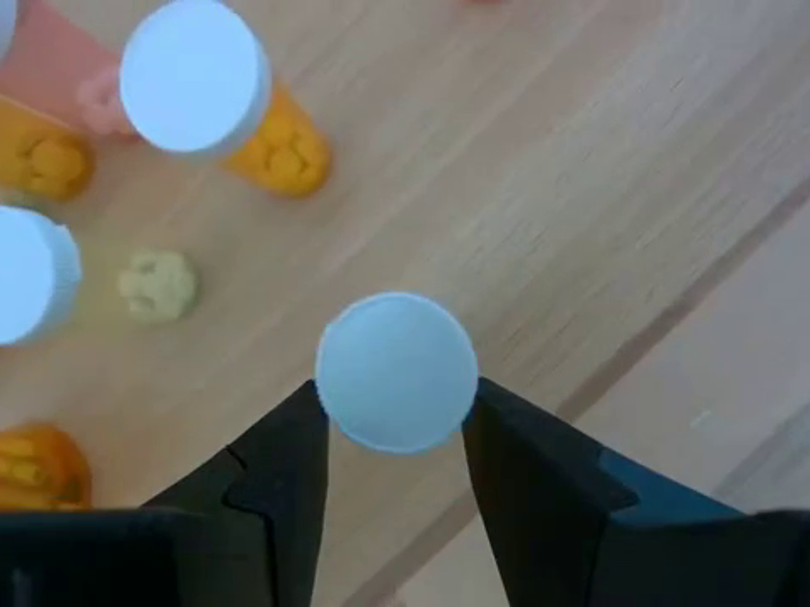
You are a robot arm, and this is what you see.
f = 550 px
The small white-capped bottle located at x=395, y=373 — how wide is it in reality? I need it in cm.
2.7 centimeters
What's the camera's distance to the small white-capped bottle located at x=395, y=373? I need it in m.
0.090 meters
